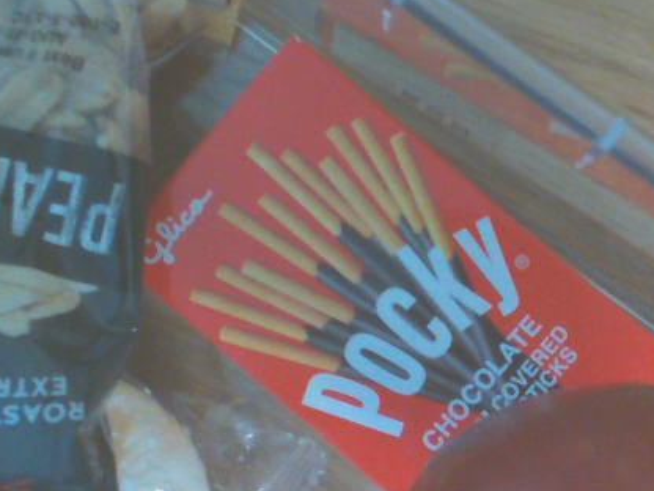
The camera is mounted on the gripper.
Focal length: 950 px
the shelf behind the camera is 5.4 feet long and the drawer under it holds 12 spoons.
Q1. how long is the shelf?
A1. the shelf is 5.4 feet long.

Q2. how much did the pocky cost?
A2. can't tell what it cost from the photo.

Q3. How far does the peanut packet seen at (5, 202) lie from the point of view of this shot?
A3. Approximately 0.213 m

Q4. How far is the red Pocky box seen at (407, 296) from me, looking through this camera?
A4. Approximately 0.232 m

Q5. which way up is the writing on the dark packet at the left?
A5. upside down

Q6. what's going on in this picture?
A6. a close-up of some snacks on a wooden surface, with a red pocky box in the middle and a dark packet of peanuts to its left.

